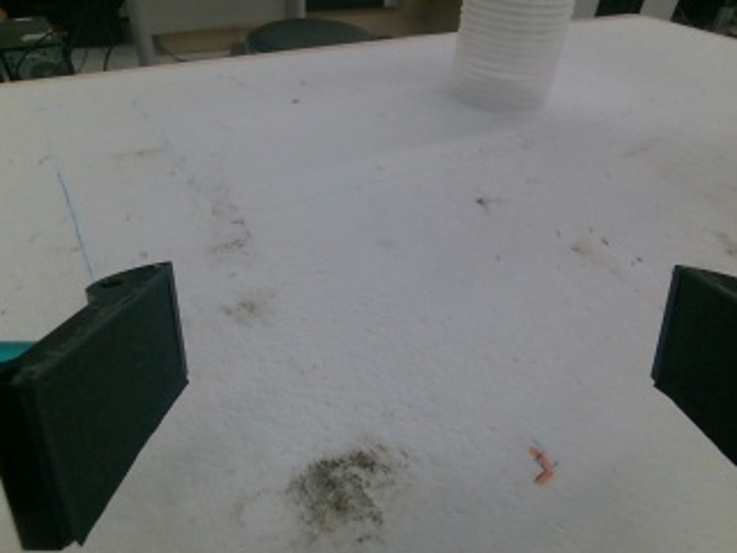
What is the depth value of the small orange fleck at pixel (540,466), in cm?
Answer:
13.8
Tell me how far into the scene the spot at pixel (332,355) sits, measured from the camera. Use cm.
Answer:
16.4
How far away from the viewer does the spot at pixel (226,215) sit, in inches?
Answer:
8.8
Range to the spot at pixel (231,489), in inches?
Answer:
5.0
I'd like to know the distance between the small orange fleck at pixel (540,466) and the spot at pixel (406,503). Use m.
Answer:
0.040
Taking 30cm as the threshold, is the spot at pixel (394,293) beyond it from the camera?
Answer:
No.
